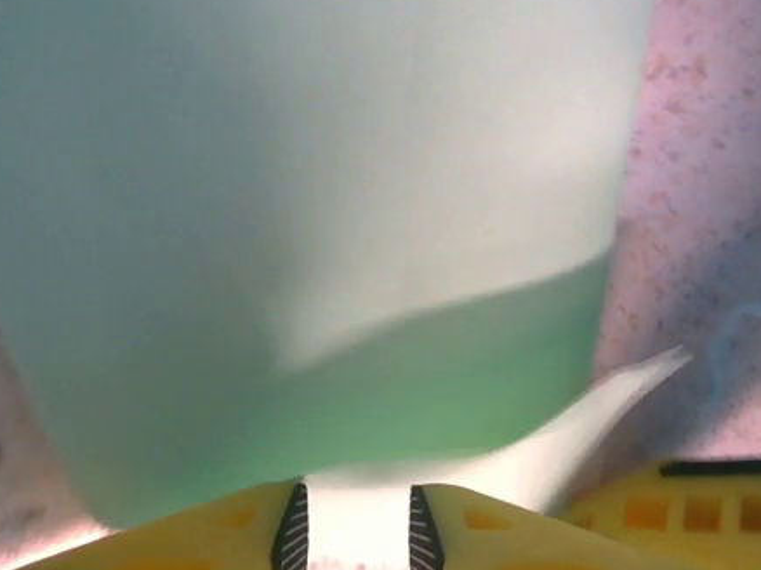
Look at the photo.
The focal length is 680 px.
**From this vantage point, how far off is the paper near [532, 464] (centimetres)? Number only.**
14.5

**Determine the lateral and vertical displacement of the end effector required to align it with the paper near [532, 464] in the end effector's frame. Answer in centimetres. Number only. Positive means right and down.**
[3.7, 3.1]

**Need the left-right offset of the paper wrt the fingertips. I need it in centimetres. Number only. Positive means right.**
3.7

